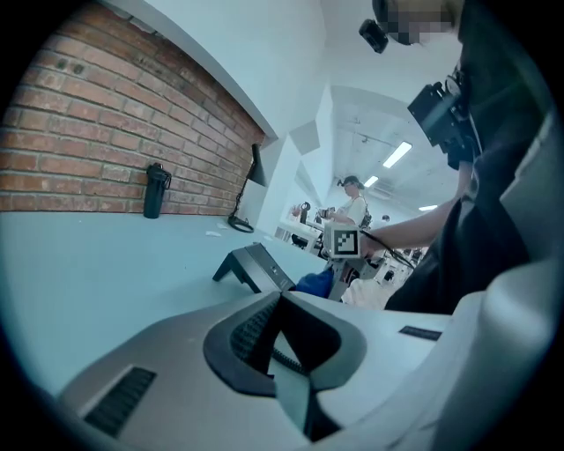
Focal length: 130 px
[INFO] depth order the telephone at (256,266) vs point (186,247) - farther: point (186,247)
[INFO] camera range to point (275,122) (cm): 76.1
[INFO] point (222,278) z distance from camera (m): 0.298
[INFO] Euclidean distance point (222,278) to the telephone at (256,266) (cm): 10.4
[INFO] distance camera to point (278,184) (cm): 105.2
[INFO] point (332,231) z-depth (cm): 26.6
